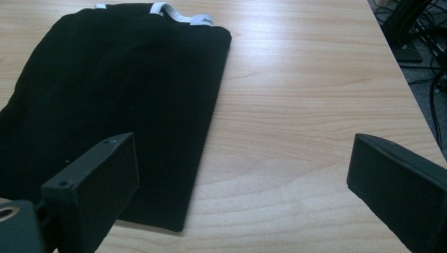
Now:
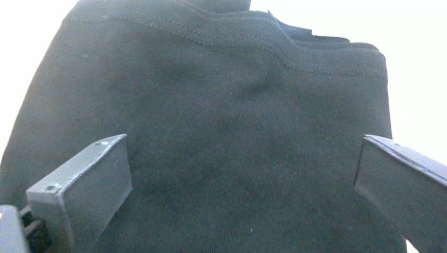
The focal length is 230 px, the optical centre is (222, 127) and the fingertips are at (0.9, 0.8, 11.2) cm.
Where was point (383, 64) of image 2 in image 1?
[228, 37]
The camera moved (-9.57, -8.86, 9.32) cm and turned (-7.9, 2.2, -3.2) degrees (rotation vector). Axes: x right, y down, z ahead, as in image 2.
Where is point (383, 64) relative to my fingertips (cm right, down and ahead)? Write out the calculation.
Match in image 1: (228, 37)
Lens distortion: small
Without the rotation = (228, 37) rotated by (7.9, -2.2, 3.2) degrees = (226, -2)
Shift in x = 226 - 383 = -157 px
Pixels from centre = 226 - 222 = 4 px
Depth = (focal length × move right - pixels from centre × move ahead) / shift = (230 × (-9.57) - 4 × 9.32) / (-157) = (-2201.1 - 37.28) / (-157) = -2238.38 / (-157) = 14.3 cm
Right of the camera = (x - centre x) × depth / focal length = (383 - 222) × 14.3 / 230 = 10.0 cm
Down from the camera = (y - centre y) × depth / focal length = (64 - 127) × 14.3 / 230 = -3.9 cm
Offset = (right, down, depth) - fingertips = (10.0, -3.9, 14.3) - (0.9, 0.8, 11.2) = (9.1, -4.7, 3.1) cm
Between the fingers? no
